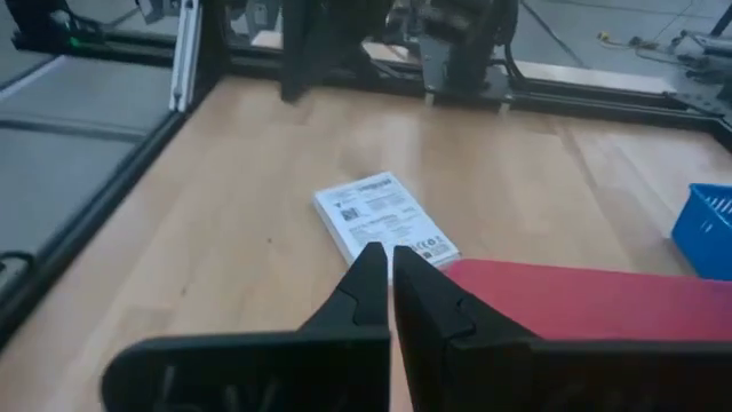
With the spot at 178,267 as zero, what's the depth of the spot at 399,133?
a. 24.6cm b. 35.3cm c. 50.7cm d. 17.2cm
d

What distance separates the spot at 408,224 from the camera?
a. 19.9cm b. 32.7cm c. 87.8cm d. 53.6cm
b

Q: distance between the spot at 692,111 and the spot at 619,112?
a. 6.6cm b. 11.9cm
b

